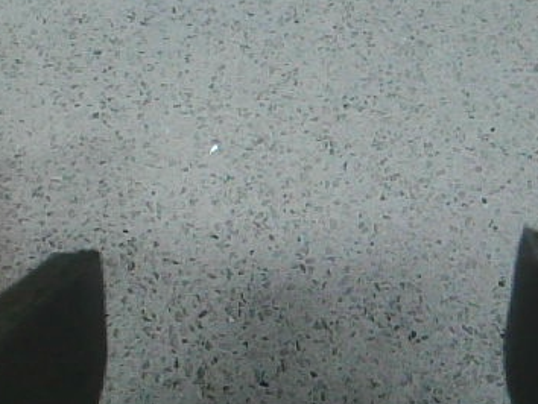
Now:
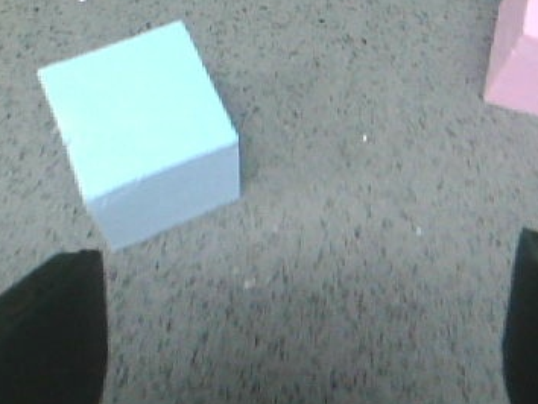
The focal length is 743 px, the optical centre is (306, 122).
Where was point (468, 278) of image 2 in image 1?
[473, 21]
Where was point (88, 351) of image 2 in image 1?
on the gripper
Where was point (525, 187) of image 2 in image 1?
out of view
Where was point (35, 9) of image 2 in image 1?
out of view
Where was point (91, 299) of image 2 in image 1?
on the gripper
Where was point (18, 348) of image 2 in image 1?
on the gripper
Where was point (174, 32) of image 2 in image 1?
out of view
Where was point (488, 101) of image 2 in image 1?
out of view
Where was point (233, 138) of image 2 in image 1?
out of view
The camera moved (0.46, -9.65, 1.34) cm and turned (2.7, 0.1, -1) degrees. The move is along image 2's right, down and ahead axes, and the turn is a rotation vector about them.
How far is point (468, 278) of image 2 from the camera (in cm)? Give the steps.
Match in image 1: (473, 21)
Lens distortion: small
Without the rotation = (473, 21) rotated by (-2.7, -0.1, 1) degrees = (472, 59)
Shift in y = 59 − 278 = -219 px
Pixels from centre = 59 − 122 = -63 px
Depth = (focal length × move down − pixels from centre × move ahead) / shift = (743 × (-9.65) − (-63) × 1.34) / (-219) = (-7169.95 − (-84.42)) / (-219) = -7085.53 / (-219) = 32.4 cm
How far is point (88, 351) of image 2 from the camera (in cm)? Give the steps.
Match in image 1: it moves with the camera, so can't triangulate
Estimated depth ≈ 10.5 cm
